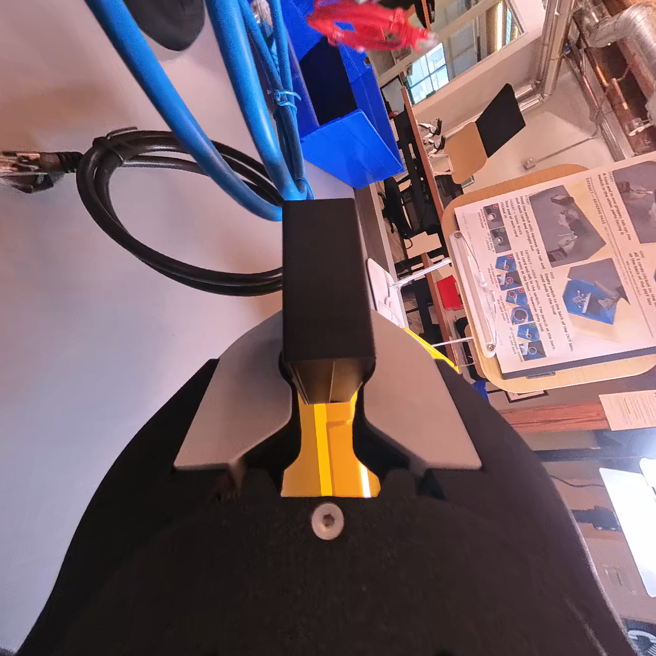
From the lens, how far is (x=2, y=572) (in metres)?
0.093

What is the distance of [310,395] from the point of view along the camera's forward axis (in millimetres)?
100

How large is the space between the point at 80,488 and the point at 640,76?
16.048 feet

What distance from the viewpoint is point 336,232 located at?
80 millimetres

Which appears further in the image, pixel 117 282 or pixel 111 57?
pixel 111 57

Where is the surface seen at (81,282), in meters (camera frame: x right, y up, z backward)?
(-0.119, 0.022, -0.132)

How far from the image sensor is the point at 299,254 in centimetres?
7.7

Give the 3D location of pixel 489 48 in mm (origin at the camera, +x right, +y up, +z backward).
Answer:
(2585, 4494, -4417)

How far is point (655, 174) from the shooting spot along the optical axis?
41.4 cm

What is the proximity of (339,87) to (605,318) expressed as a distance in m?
0.536

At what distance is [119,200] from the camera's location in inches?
6.22

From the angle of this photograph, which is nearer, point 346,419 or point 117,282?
point 117,282

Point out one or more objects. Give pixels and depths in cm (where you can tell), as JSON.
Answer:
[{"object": "black cord", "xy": [168, 263]}, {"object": "switch", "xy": [325, 276], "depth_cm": 7.4}, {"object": "blue cord", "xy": [251, 103]}]

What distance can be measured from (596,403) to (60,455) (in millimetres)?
2936

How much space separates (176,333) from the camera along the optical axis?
16.7 cm

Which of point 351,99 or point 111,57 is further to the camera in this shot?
point 351,99

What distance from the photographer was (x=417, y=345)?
3.92 inches

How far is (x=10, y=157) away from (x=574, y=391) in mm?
3883
